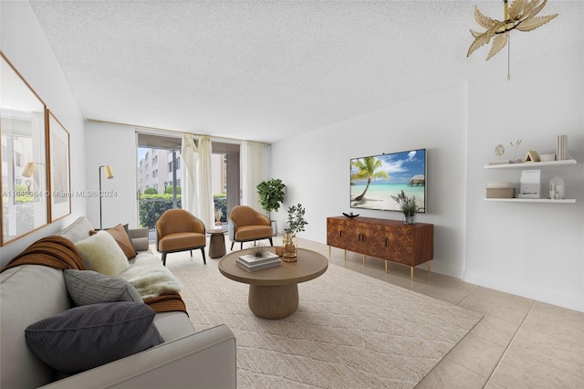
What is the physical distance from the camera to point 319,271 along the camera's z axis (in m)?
2.17

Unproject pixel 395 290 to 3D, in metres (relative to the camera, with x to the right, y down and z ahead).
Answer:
(1.19, 1.11, 2.86)

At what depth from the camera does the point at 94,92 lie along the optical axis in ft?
11.0

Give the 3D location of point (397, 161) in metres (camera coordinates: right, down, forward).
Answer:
(1.62, -0.51, 3.83)

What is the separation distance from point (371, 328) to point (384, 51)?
8.46 ft

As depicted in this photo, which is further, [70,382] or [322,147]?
[322,147]

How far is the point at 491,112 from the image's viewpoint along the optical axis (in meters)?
2.95

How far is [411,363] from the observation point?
1.70m

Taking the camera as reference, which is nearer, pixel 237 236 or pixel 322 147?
pixel 237 236

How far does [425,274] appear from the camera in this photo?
11.2 feet

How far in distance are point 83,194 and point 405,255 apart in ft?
16.6

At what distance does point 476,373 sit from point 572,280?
5.77 feet

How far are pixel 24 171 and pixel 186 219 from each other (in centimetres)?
273

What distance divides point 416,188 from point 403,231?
78 centimetres

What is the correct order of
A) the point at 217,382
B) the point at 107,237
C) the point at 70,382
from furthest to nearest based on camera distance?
1. the point at 107,237
2. the point at 217,382
3. the point at 70,382

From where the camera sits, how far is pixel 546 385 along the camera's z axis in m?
1.54

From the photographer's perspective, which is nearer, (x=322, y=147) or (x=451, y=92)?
(x=451, y=92)

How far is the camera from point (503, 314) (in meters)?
2.35

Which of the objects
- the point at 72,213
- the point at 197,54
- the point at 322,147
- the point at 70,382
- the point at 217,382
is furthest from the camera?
the point at 322,147

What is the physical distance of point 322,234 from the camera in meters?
5.46

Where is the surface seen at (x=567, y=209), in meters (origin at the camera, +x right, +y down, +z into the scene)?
(2.72, 0.15, 2.46)

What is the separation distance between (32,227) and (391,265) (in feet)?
13.0

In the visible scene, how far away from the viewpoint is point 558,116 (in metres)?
2.50
